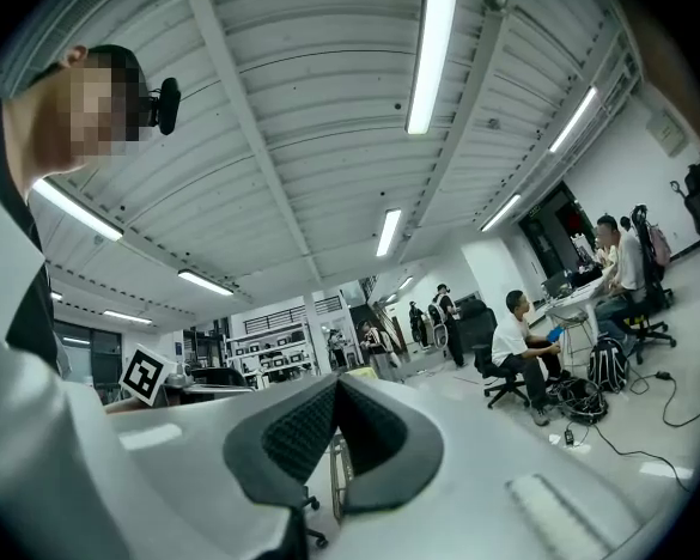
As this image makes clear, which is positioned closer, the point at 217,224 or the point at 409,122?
the point at 409,122

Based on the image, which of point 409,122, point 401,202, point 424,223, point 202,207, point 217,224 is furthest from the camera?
point 424,223

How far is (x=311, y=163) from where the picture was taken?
5.439 ft

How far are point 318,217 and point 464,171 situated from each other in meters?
2.320

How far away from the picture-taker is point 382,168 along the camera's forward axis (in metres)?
1.960

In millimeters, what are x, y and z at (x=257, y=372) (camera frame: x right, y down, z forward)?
(-1438, 1455, 2440)

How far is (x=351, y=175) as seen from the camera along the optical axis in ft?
6.400

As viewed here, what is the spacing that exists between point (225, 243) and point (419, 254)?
173.04 inches

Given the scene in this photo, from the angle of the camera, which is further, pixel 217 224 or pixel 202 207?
pixel 217 224

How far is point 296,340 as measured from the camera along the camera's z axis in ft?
12.052

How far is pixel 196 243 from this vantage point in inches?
79.04

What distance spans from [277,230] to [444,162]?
7.831ft

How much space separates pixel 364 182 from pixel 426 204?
1.109 meters

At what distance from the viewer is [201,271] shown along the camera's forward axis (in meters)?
2.575

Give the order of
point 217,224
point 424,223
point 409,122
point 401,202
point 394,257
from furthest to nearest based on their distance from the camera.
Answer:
point 394,257 > point 424,223 > point 401,202 > point 217,224 > point 409,122

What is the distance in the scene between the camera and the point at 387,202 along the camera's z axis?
2.590 m

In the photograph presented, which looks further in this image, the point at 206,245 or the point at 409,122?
the point at 206,245

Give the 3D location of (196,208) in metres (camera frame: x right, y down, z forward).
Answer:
(-1.696, -0.816, 1.571)

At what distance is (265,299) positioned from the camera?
13.892 ft

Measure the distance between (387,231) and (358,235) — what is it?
30.05 inches

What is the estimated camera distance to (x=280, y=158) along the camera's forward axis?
148.9cm

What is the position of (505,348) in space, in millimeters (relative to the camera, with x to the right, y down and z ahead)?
(1412, 605, 1295)

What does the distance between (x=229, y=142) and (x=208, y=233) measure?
129.7cm
